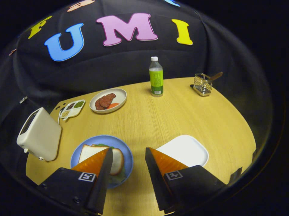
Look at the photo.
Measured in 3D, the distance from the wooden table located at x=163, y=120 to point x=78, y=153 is 32 cm.
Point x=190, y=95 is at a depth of 47 cm.
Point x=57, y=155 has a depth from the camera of 23 cm.
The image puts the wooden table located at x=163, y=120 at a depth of 35 cm.
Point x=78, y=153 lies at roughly 22 cm from the camera.
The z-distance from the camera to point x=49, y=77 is 47 cm.
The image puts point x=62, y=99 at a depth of 64 cm.
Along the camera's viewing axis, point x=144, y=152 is 25 cm out.
